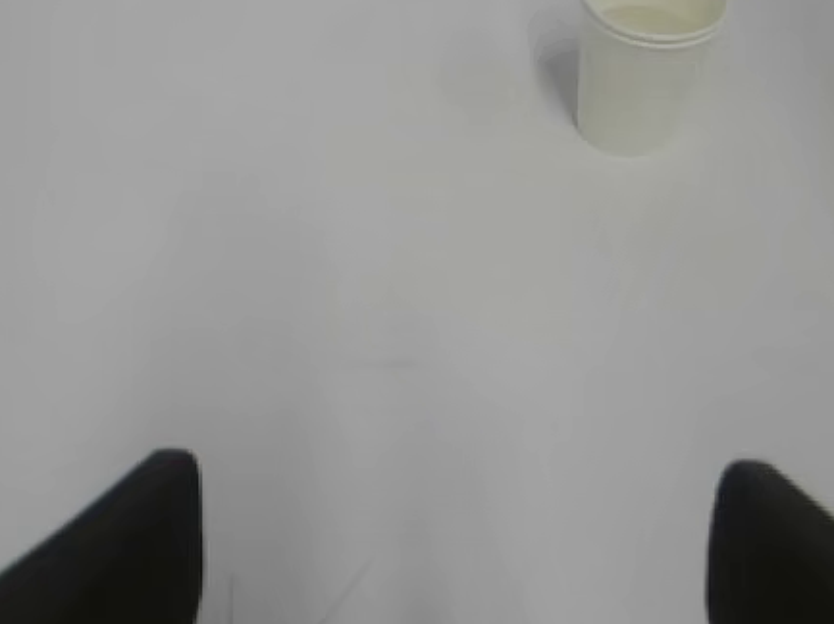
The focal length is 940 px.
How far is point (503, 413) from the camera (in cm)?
38.6
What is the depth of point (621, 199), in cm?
46.8
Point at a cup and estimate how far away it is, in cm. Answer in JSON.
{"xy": [655, 0], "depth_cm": 48.1}
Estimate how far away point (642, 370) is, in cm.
40.2
